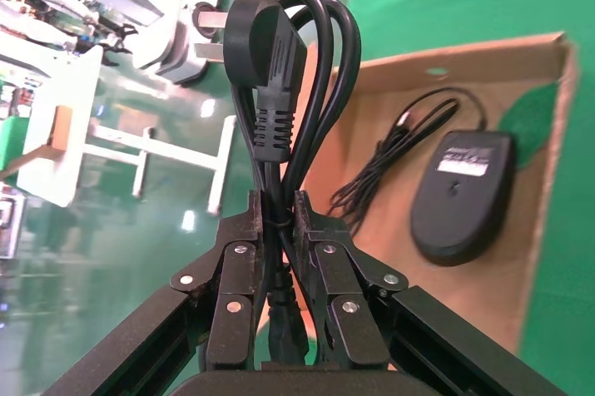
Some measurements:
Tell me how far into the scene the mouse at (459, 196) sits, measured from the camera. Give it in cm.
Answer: roughly 26.1 cm
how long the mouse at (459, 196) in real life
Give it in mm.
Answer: roughly 103 mm
